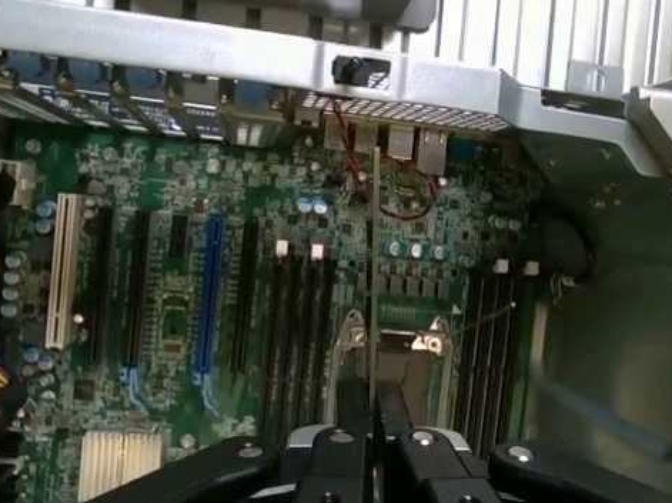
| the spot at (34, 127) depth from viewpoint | 310 mm. |
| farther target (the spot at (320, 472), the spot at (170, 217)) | The spot at (170, 217). |
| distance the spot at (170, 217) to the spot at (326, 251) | 93 mm. |
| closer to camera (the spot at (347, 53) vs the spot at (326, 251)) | The spot at (347, 53). |
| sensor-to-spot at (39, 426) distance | 323 mm. |
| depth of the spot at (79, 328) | 321 mm. |
